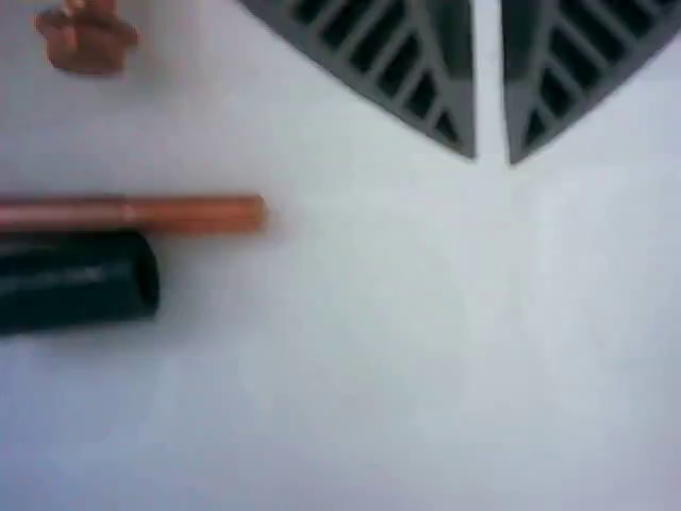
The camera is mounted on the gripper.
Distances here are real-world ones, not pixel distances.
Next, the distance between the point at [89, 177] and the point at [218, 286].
It comes to 88 millimeters.
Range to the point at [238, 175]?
261 millimeters or so.
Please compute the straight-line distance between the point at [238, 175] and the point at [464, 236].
About 129 millimeters apart.
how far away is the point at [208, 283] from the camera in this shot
Its depth is about 251 millimeters.
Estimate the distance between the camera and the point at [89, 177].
That's 252 millimeters.
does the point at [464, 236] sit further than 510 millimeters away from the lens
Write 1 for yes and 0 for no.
0
